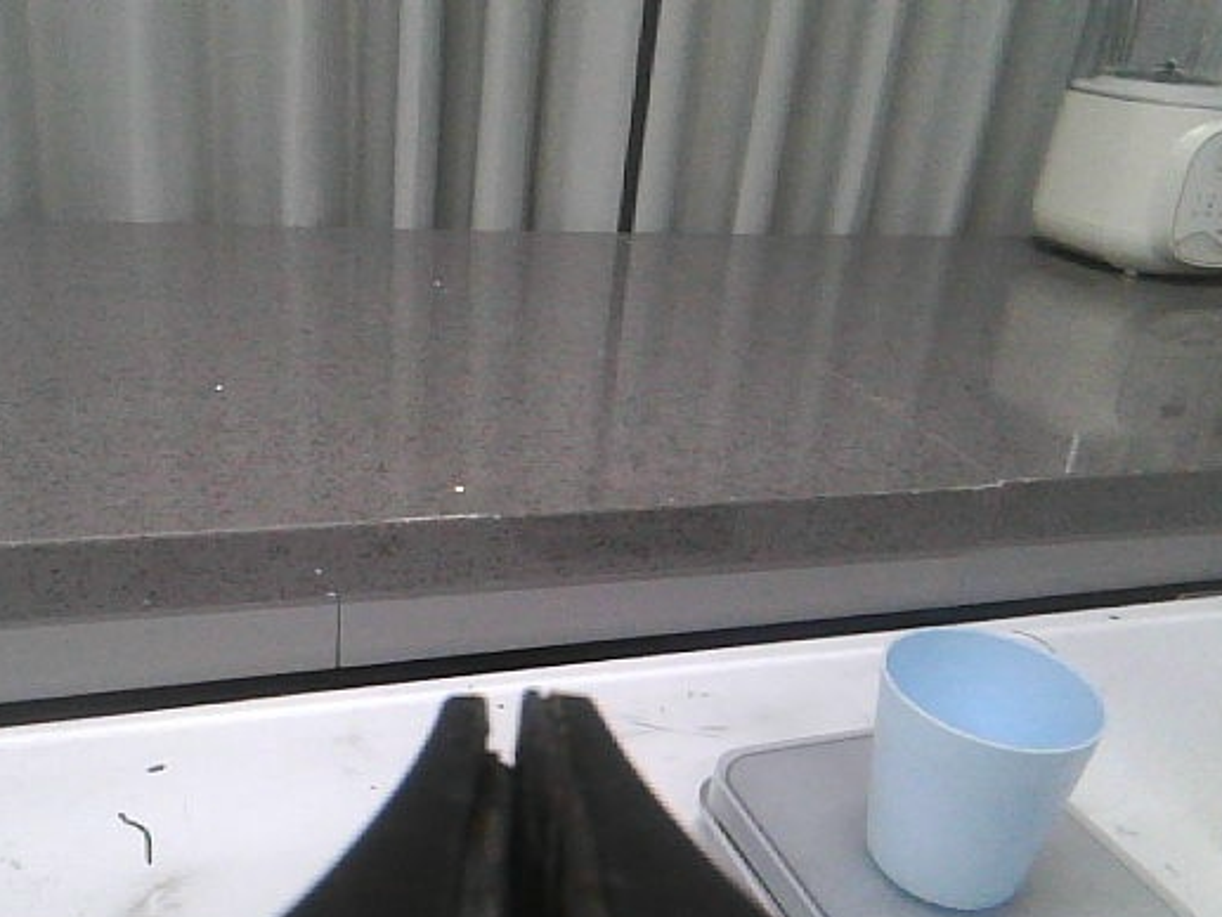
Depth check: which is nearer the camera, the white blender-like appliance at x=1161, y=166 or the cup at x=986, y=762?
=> the cup
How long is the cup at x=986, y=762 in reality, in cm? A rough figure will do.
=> 10 centimeters
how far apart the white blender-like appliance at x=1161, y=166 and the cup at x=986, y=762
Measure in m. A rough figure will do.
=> 0.97 meters
